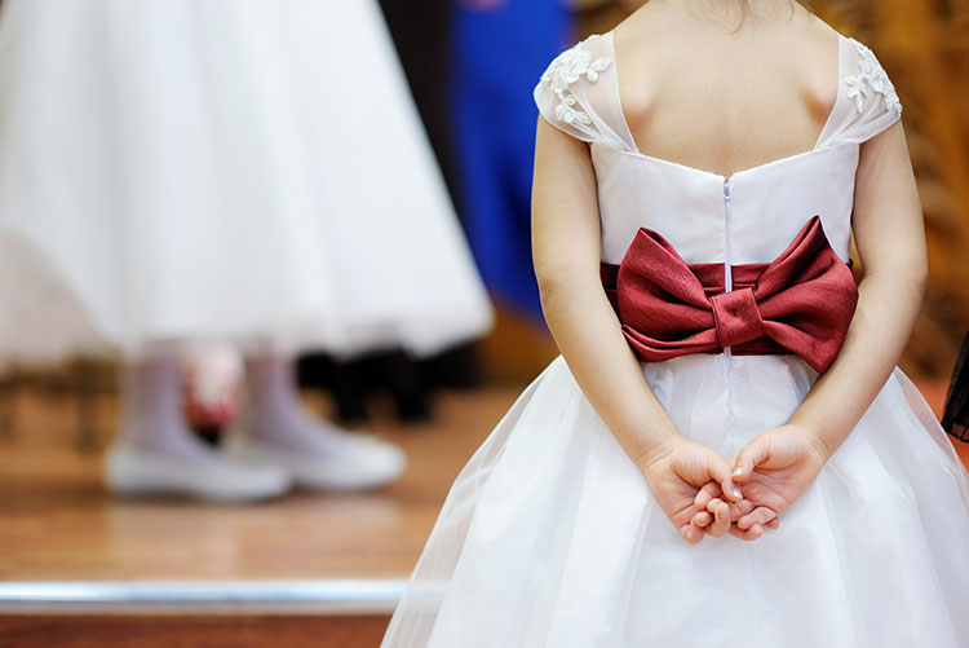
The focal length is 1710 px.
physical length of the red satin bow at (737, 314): 0.20 meters
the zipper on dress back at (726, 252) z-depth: 1.41 meters
